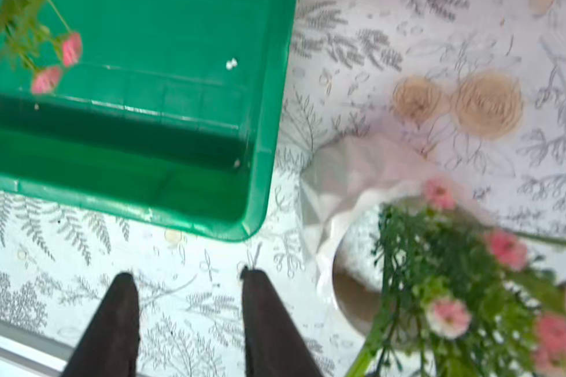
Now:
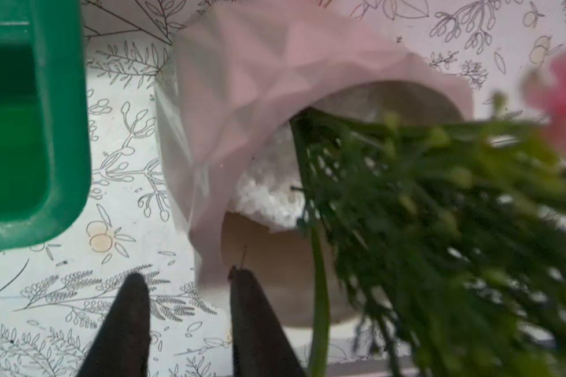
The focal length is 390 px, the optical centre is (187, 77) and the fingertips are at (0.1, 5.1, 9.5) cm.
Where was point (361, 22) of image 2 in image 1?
[454, 170]
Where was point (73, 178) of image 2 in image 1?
[257, 212]
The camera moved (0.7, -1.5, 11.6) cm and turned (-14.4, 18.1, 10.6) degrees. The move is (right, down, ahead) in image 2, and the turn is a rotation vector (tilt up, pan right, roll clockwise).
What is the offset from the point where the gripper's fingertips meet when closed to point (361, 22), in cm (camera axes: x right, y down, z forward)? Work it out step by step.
In image 1: (454, 170)
Lens distortion: small
Corrected for the turn = (454, 170) rotated by (14.4, -18.1, -10.6) degrees = (301, 32)
Disparity in x = 301 − 361 = -60 px
Pixels from centre = 301 − 187 = 114 px
Depth = (focal length × move right − pixels from centre × move ahead) ÷ disparity = (390 × 0.7 − 114 × 11.6) ÷ (-60) = (273 − 1322.4) ÷ (-60) = -1049.4 ÷ (-60) = 17.5 cm
Right of the camera ≈ 7.8 cm
Down from the camera ≈ -2.3 cm
From the fingertips = (right, down, depth) − fingertips = (7.8, -2.3, 17.5) − (0.1, 5.1, 9.5) = (7.7, -7.4, 8.0) cm
Between the fingers? no
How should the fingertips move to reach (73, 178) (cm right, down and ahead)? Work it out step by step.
In image 1: (257, 212)
Lens distortion: small
Corrected for the turn = (257, 212) rotated by (14.4, -18.1, -10.6) degrees = (146, 105)
Disparity in x = 146 − 73 = 73 px
Pixels from centre = 146 − 187 = -41 px
Depth = (focal length × move right − pixels from centre × move ahead) ÷ disparity = (390 × 0.7 − (-41) × 11.6) ÷ 73 = (273 − (-475.6)) ÷ 73 = 748.6 ÷ 73 = 10.3 cm
Right of the camera ≈ -3.0 cm
Down from the camera ≈ 2.5 cm
From the fingertips = (right, down, depth) − fingertips = (-3.0, 2.5, 10.3) − (0.1, 5.1, 9.5) = (-3.1, -2.6, 0.8) cm
Between the fingers? no
